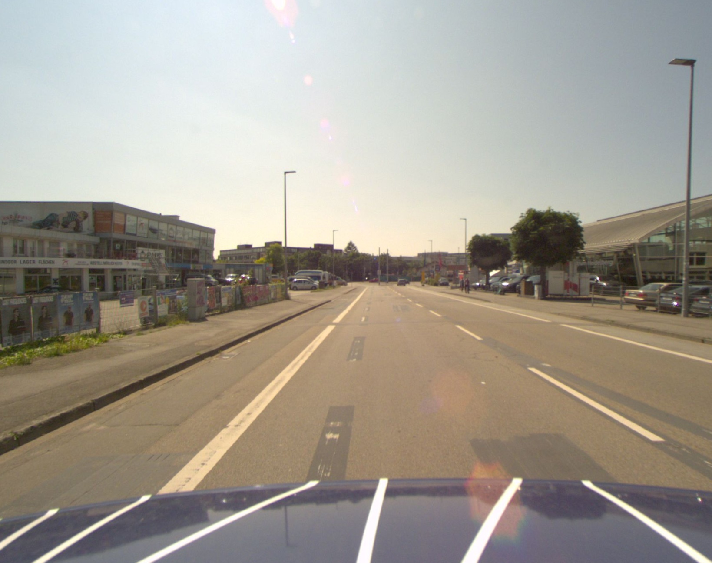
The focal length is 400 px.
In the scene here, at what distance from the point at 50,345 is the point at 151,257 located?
147 feet

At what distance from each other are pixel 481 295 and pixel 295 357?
29603 millimetres

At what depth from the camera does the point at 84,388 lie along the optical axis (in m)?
6.19

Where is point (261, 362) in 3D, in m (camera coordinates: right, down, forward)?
(-1.92, 1.69, 8.47)

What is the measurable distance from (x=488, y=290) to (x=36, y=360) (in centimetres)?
3798

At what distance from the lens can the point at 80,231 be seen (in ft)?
162

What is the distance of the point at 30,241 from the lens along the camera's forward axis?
40672 millimetres

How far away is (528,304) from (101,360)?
76.4 ft

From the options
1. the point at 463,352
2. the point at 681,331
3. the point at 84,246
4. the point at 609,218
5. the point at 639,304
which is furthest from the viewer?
the point at 609,218

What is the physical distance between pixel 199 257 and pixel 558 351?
71440mm

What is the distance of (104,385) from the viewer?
6315mm

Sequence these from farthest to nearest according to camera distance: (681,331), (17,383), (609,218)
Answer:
(609,218)
(681,331)
(17,383)

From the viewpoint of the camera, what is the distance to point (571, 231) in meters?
26.1

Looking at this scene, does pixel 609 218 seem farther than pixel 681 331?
Yes

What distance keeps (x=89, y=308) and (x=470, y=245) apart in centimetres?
3864

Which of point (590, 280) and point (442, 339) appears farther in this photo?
point (590, 280)

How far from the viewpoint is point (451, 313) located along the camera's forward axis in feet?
59.4

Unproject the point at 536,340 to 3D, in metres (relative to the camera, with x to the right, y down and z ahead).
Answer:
(4.93, 1.60, 10.34)

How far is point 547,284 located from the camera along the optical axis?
29446 millimetres

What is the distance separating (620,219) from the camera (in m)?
40.6

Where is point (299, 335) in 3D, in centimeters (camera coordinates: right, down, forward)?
(-162, 165, 1221)

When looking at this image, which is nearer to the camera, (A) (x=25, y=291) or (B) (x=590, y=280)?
(B) (x=590, y=280)

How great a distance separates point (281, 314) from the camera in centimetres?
1766
